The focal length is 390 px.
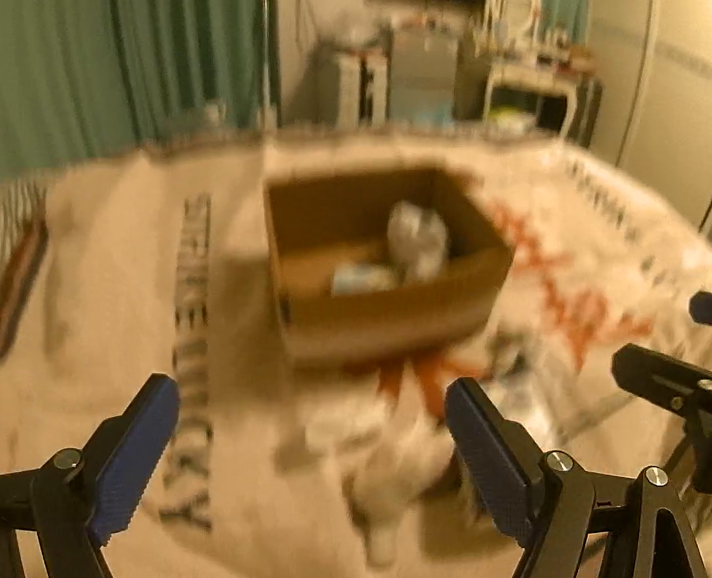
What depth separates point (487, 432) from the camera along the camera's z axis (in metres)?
0.086

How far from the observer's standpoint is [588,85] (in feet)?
6.422

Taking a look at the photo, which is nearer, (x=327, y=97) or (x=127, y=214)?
(x=127, y=214)

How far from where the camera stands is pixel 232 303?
0.411 m

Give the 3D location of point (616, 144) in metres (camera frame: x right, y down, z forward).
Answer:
(1.880, -0.978, 2.130)

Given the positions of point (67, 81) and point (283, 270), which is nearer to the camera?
point (283, 270)

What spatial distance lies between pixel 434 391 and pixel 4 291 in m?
0.570

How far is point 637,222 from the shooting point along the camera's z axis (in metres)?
0.557

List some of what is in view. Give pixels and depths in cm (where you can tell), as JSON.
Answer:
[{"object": "pale blue tissue pack", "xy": [362, 280]}, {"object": "brown cardboard box", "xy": [394, 320], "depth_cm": 31.4}, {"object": "white crumpled cloth", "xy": [417, 239], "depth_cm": 40.3}, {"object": "cream blanket", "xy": [94, 358], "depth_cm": 30.1}]

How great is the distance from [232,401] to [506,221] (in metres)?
0.463

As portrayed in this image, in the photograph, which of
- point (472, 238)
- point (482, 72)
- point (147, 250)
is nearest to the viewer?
point (472, 238)

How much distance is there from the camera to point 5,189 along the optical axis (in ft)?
1.680

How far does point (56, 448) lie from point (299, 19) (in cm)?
222.6

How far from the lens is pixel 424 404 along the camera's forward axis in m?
0.341

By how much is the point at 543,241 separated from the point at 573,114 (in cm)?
220.7

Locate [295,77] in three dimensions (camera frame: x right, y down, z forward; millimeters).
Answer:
(-317, -1217, 1968)

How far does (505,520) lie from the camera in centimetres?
7.1

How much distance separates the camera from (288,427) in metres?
0.321
